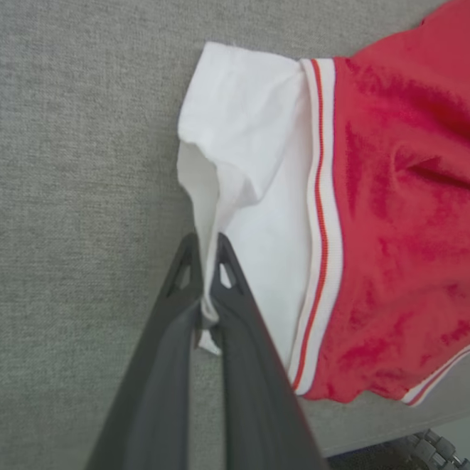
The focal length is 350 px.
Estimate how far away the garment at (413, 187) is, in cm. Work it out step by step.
Actual span ≈ 19.0 cm
Opposite edges: (379, 42), (455, 362)
Apparent span = √((455 - 379)² + (362 - 42)²) = 329 px
Distance from the camera = focal length × actual span / apparent span = 350 × 19.0 / 329 = 20.2 cm
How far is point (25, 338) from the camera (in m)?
0.131
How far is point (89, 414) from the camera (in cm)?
13.9
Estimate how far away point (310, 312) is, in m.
0.159
